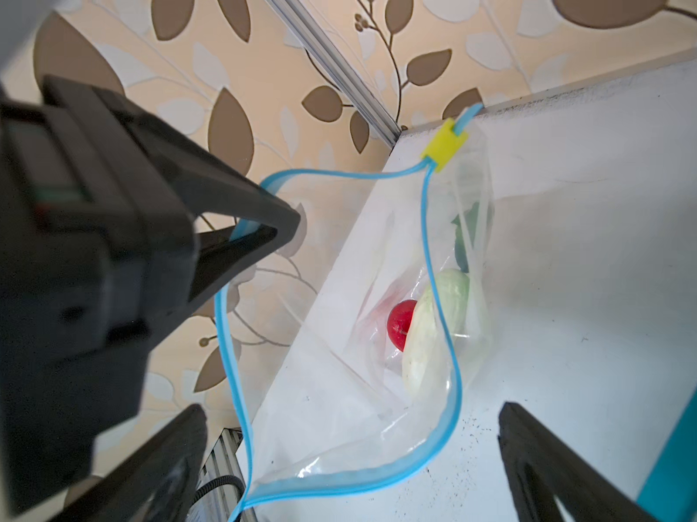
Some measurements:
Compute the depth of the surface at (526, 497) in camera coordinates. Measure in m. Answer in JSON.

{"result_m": 0.081}

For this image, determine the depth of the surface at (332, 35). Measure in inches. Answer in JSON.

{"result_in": 22.4}

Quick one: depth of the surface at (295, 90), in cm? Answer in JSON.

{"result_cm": 59.4}

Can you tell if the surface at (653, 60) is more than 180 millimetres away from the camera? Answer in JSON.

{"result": true}

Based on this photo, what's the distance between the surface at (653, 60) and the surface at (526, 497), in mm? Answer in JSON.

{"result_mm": 506}

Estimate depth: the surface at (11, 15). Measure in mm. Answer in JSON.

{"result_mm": 380}

